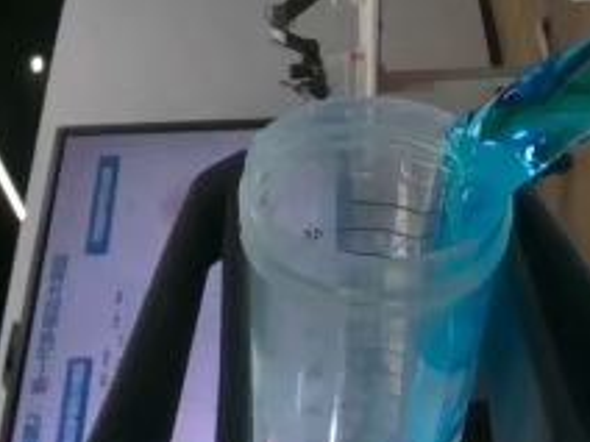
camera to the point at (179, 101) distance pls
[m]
4.193 m

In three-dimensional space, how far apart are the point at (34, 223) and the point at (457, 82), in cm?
161.7 cm

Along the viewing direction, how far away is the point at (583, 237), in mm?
2945 mm

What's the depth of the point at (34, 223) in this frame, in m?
3.305 m

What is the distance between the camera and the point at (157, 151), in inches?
137.0 in

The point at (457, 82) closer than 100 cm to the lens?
No

